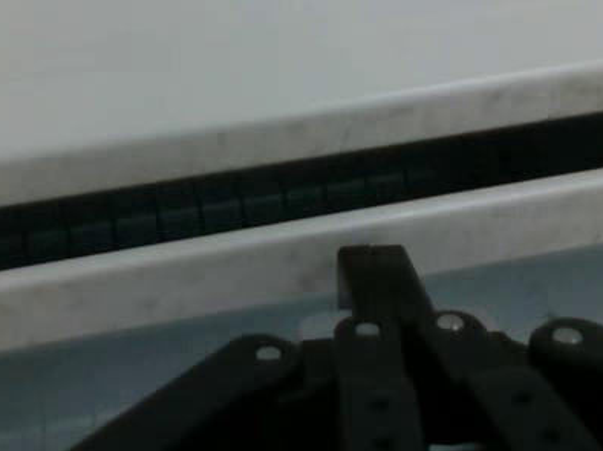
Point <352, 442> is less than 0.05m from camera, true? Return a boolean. false
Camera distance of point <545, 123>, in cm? The depth is 22.0cm.
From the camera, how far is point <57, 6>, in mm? 208mm from the camera.
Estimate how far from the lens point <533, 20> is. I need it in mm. Looks like 216mm.
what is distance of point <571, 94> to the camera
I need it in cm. About 21.2cm from the camera.
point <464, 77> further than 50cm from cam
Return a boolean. false
